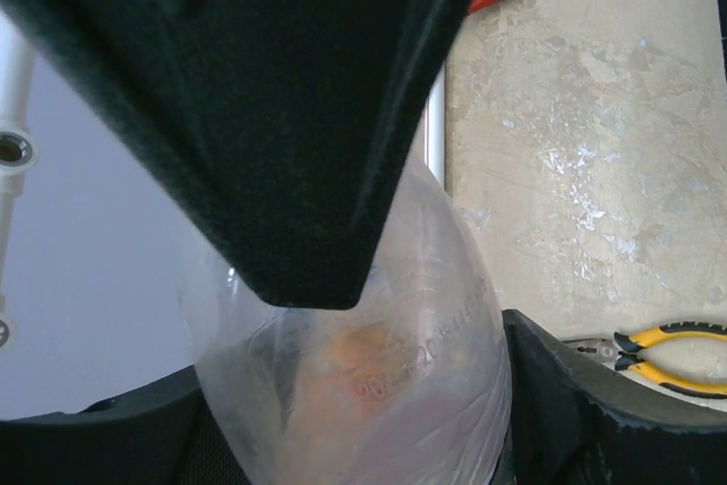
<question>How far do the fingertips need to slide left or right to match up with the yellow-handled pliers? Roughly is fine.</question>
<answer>right 173 millimetres</answer>
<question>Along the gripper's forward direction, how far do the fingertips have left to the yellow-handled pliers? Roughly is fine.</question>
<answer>~106 millimetres</answer>
